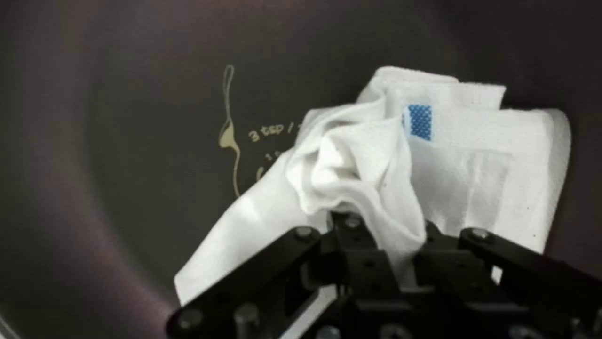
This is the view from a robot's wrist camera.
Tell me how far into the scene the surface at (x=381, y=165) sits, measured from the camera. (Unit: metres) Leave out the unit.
0.134

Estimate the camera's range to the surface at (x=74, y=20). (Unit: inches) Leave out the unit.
6.8

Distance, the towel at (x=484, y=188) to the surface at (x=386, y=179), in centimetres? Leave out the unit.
5.1

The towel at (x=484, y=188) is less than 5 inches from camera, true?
no

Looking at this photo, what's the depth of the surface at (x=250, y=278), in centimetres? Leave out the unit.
9.6

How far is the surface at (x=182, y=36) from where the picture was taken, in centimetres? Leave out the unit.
17.1

